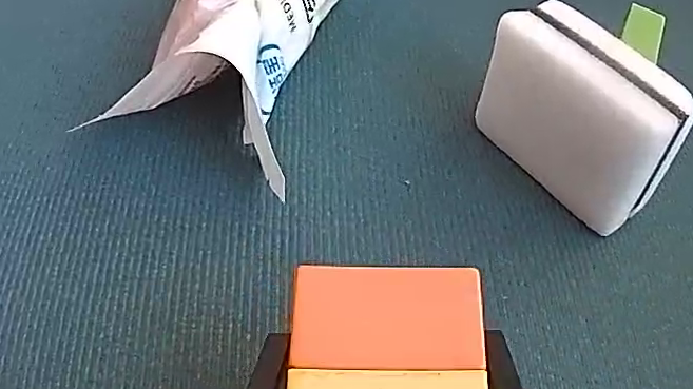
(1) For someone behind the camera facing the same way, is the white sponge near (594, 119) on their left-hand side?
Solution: no
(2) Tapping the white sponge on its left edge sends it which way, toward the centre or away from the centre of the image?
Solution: away from the centre
